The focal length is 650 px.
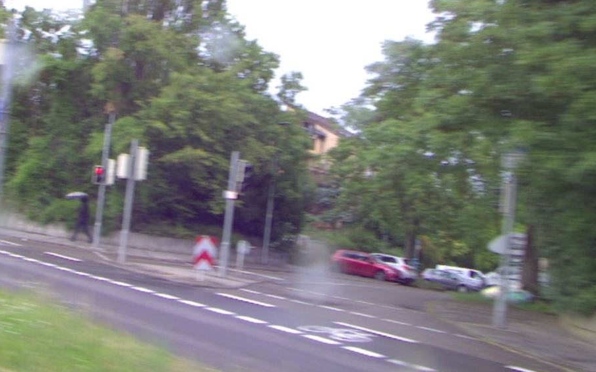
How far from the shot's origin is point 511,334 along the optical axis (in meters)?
13.4

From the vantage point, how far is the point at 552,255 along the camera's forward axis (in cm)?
1475

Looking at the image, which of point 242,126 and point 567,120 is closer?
point 567,120

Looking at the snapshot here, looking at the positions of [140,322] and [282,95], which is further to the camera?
[282,95]

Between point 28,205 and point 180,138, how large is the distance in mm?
6629

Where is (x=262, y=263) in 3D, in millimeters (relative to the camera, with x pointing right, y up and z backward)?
(-1637, -3281, -28610)

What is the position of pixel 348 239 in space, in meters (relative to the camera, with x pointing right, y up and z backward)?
(3.42, -3.70, -47.38)

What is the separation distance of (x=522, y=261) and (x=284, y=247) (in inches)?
411

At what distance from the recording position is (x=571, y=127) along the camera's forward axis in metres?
11.4

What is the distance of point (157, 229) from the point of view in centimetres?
2479

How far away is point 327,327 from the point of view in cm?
1099

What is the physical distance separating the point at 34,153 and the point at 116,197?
13.2ft

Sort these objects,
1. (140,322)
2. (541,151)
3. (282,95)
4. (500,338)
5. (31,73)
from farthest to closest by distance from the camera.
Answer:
(282,95), (31,73), (500,338), (541,151), (140,322)

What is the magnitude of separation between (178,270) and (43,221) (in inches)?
329

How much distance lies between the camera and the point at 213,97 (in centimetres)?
2376

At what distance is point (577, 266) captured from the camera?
14.4 m

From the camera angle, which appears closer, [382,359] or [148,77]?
[382,359]

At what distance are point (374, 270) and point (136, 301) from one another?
26.8 m

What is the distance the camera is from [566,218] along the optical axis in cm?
1382

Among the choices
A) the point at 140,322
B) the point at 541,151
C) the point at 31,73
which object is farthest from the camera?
the point at 31,73

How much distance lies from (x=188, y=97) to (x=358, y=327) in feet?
48.5

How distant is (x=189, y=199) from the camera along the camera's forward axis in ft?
87.6

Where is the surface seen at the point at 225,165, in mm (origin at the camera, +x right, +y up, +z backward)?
(-2817, 750, -24776)
